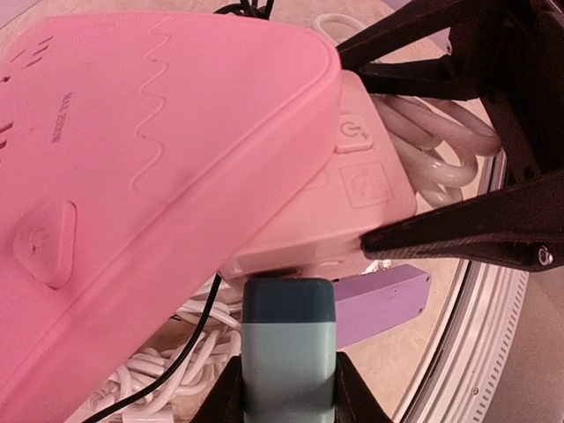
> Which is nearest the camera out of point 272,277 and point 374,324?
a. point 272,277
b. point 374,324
a.
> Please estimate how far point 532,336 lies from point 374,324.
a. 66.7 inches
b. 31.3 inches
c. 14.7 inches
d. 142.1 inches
c.
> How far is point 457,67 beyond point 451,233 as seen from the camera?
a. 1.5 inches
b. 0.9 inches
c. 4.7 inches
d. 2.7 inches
a.
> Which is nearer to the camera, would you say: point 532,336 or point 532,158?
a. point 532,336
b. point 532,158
b.
